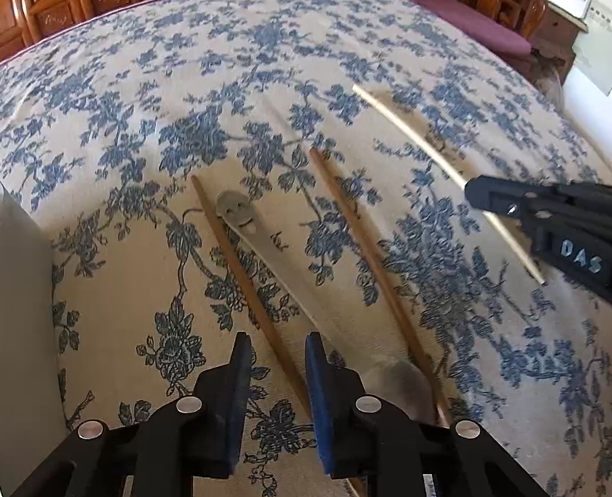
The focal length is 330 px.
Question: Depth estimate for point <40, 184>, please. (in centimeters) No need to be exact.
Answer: 18 cm

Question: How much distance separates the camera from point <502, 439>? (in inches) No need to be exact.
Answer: 5 in

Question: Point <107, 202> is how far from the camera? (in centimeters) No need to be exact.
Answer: 17 cm

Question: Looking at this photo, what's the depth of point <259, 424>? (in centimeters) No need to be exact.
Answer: 12 cm

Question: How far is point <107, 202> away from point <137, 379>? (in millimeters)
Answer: 111 mm

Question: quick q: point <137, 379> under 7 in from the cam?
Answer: yes

